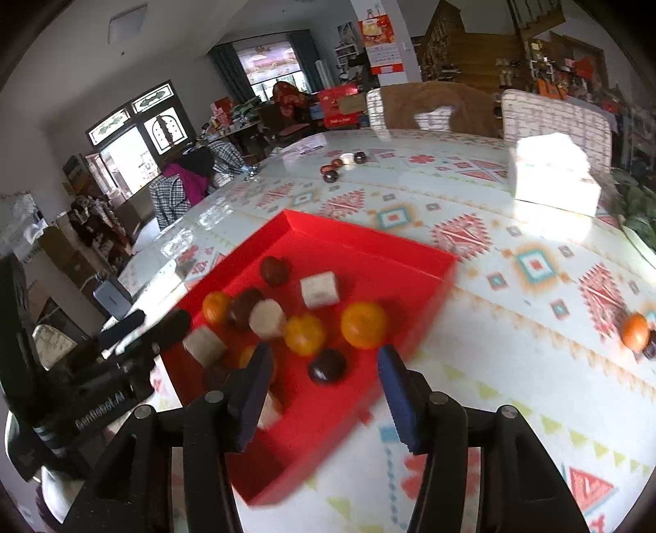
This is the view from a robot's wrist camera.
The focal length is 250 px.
range delta point (418,114) minus point (378,310): 50.5cm
camera range to point (185,295): 26.7cm
point (187,156) distance from viewpoint: 89.3cm
measured distance point (441,123) to point (187,156): 103.0cm
camera-to-point (441,123) distance: 65.5cm
range to point (315,155): 61.2cm
